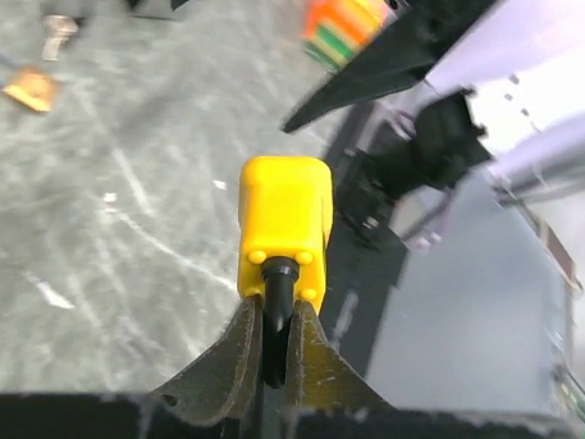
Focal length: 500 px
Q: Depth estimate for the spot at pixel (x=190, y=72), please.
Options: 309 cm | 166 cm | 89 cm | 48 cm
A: 48 cm
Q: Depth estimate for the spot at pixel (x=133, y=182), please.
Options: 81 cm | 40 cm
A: 40 cm
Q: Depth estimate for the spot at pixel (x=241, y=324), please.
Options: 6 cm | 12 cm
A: 12 cm
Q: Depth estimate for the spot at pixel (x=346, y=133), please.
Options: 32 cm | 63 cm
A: 63 cm
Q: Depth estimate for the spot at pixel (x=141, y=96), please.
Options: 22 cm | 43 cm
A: 43 cm
